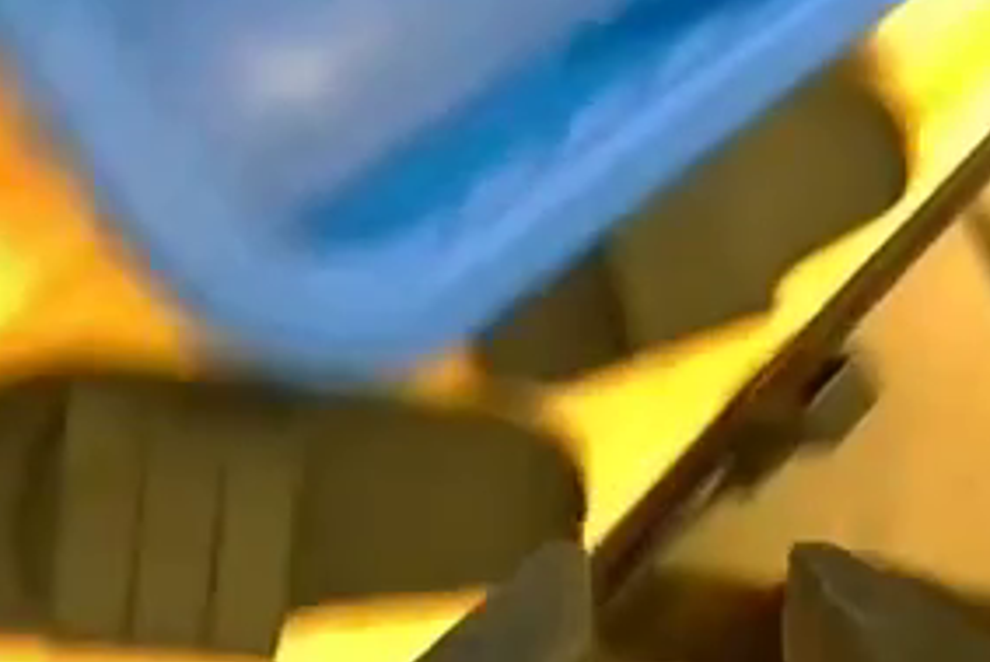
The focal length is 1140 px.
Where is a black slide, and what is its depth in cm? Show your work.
Pixel: (103, 506)
Edges: (207, 649), (229, 384)
Span in pixels = √((229 − 207)² + (649 − 384)²) = 266 px
Actual span ≈ 8.6 cm
Distance = focal length × actual span / span in pixels = 1140 × 8.6 / 266 = 36.9 cm
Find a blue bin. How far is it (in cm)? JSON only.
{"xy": [383, 5], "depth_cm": 42.7}
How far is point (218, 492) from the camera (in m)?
0.362
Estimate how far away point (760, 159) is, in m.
0.497
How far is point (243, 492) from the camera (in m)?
0.365
